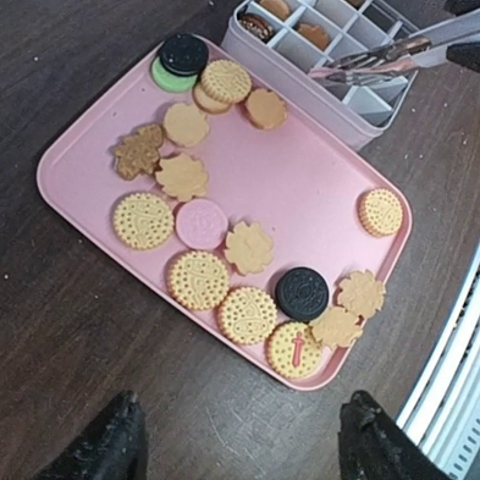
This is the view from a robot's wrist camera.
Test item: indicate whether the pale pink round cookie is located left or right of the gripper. left
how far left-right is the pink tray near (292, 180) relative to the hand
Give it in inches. right 1.8 inches
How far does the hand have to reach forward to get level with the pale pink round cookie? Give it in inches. 9.3 inches
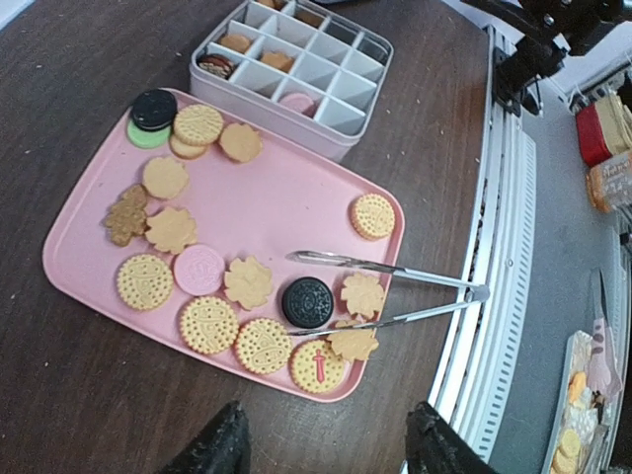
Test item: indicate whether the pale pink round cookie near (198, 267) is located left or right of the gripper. left
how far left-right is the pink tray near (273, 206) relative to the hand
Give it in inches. left 2.0 inches
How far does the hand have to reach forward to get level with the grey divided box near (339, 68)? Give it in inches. 12.0 inches
